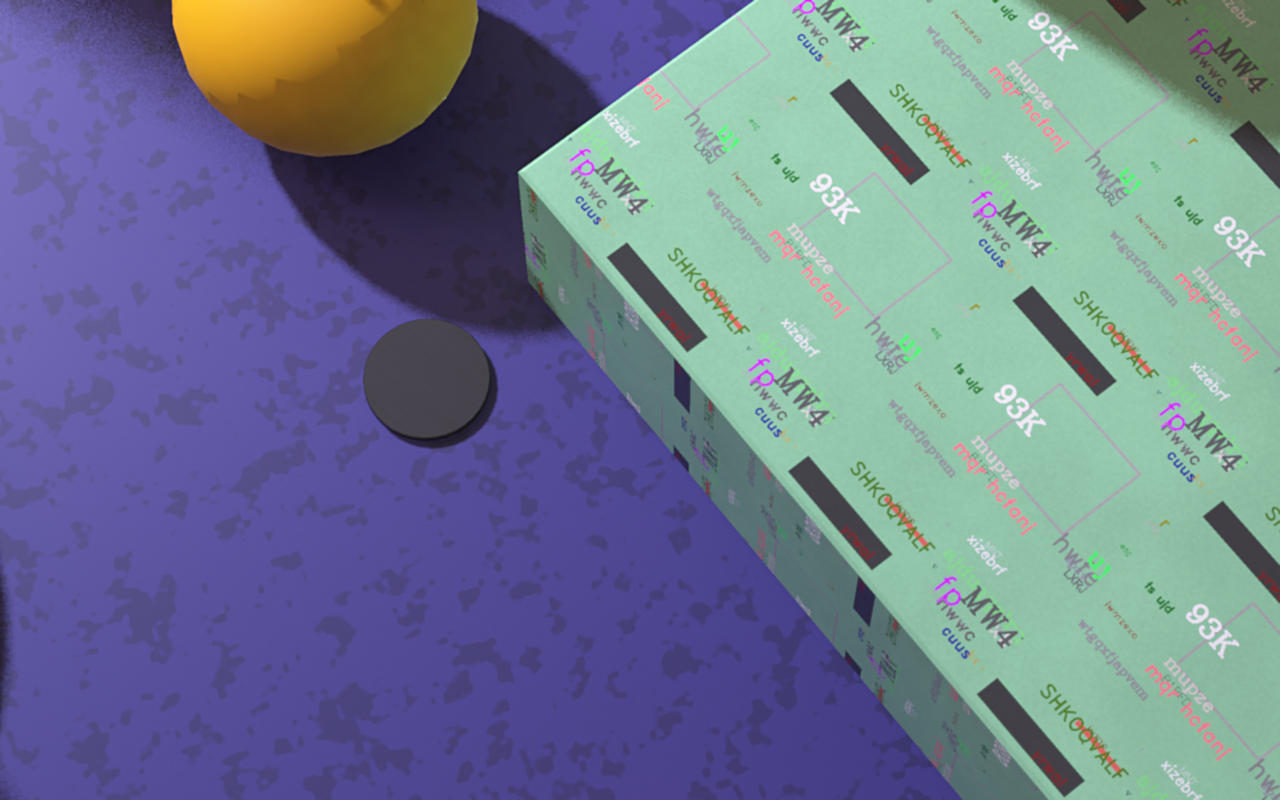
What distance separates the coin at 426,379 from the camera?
The coin at 426,379 sits about 748 millimetres away.

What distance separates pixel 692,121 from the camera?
Pixel 692,121 sits about 705 millimetres away.

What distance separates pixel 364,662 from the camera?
Pixel 364,662 sits about 732 millimetres away.

